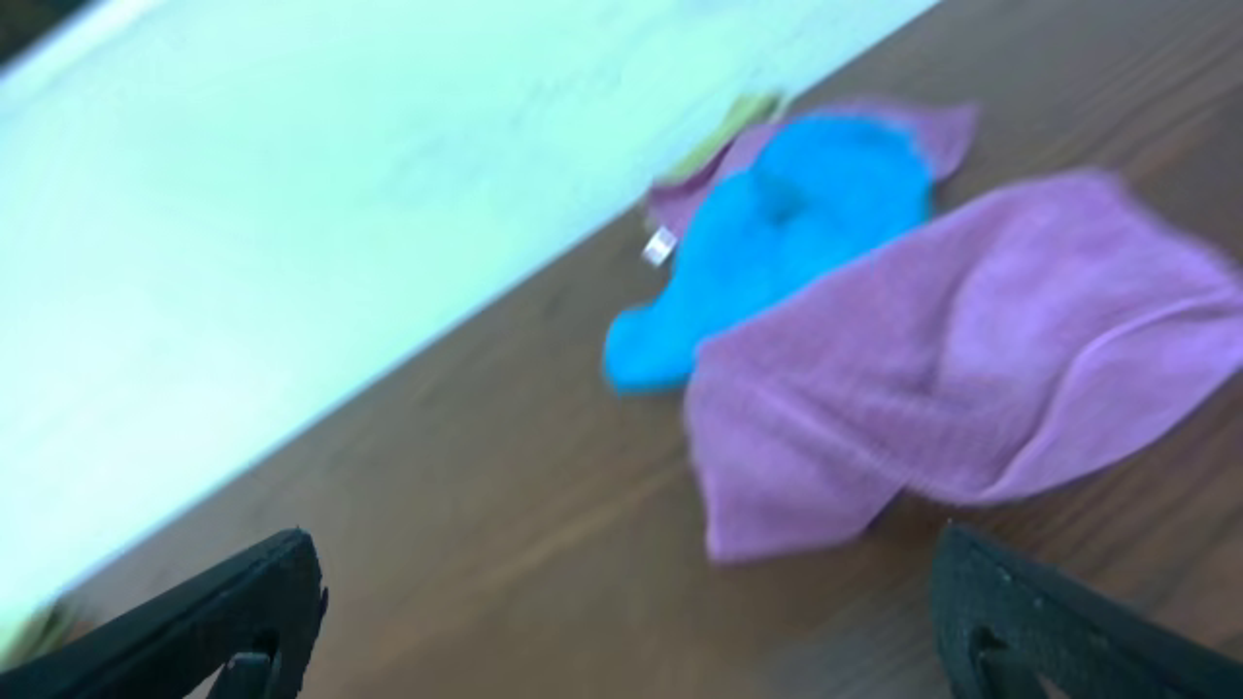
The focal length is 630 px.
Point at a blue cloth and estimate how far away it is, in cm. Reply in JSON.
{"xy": [826, 197], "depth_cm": 35.1}
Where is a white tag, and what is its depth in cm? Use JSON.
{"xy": [657, 249], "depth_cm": 52.0}
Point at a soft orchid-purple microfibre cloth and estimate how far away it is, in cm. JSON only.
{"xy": [1007, 348], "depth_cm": 27.5}
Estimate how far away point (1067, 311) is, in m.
0.292
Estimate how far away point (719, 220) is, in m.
0.426
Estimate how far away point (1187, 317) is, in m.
0.262
